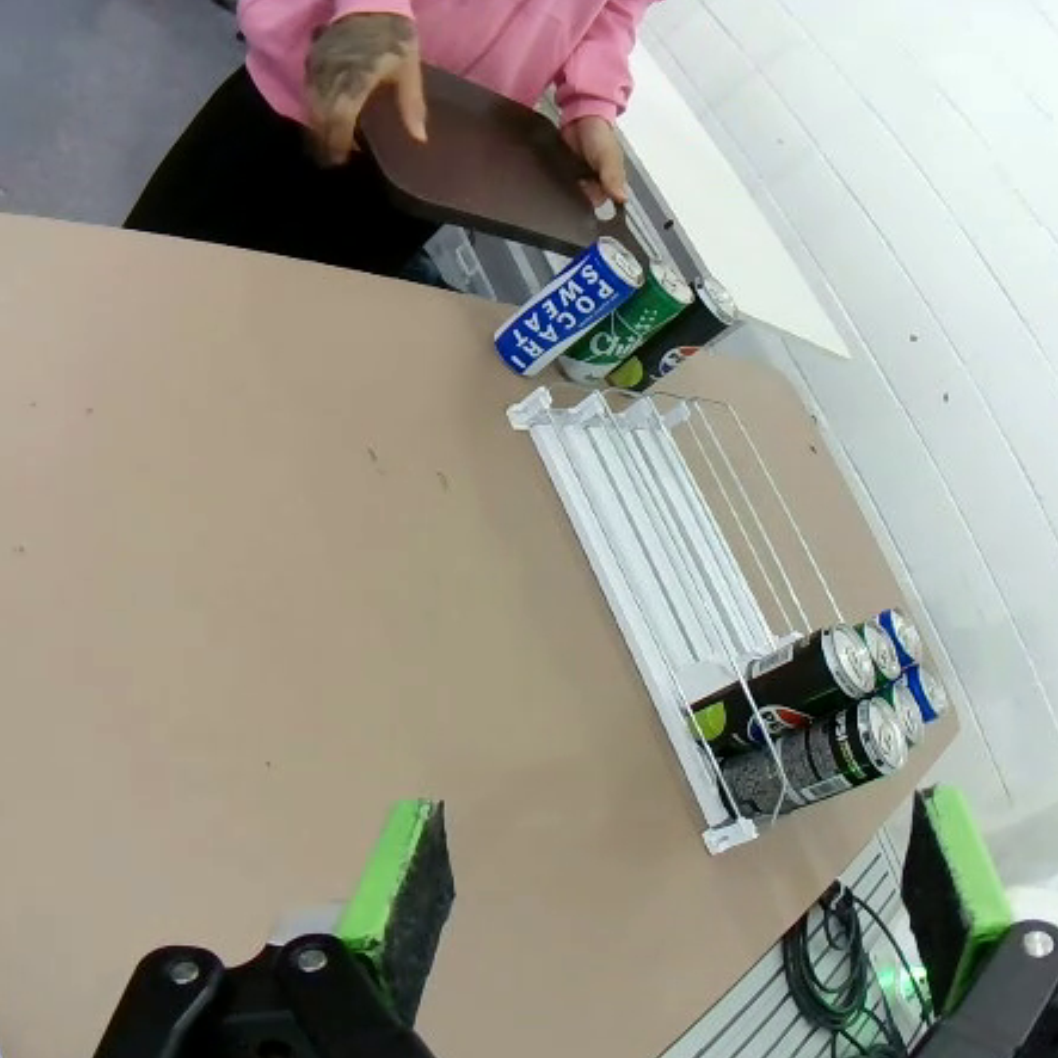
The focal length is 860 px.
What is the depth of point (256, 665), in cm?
42.5
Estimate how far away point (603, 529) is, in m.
0.698
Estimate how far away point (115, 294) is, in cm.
45.5
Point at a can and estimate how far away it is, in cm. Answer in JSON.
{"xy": [595, 283], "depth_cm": 65.8}
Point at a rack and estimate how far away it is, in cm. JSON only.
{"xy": [660, 474], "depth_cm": 80.6}
